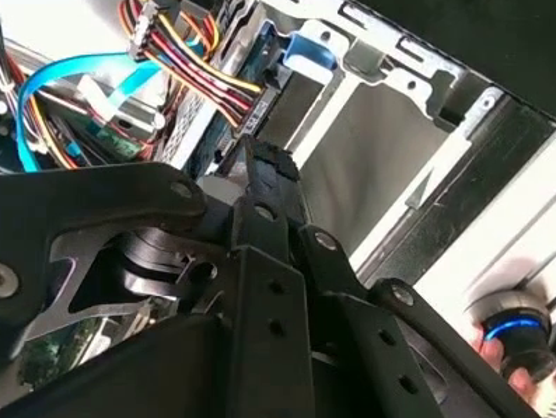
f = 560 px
front-most of the surface at x=31, y=403, the surface at x=212, y=6 = The surface at x=31, y=403
estimated depth of the surface at x=535, y=240 = 45.1 centimetres
viewer distance to the surface at x=70, y=149 = 30.9 centimetres
viewer distance to the surface at x=97, y=4 = 31.8 centimetres
the surface at x=506, y=236 camera distance = 44.6 centimetres
the surface at x=454, y=146 distance from lens = 20.2 centimetres
